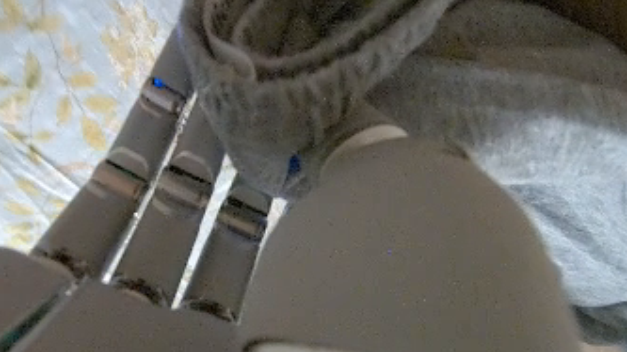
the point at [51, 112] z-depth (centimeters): 41.7
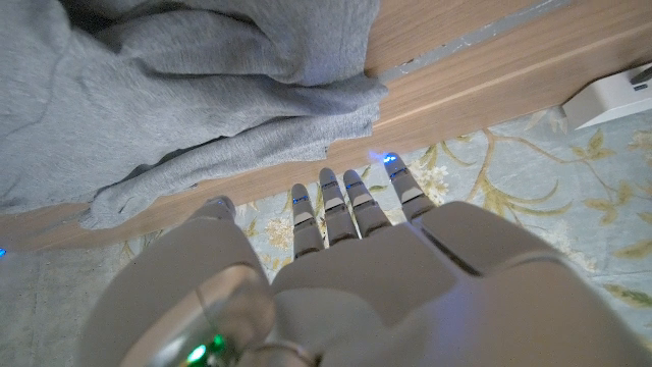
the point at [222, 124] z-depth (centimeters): 21.6
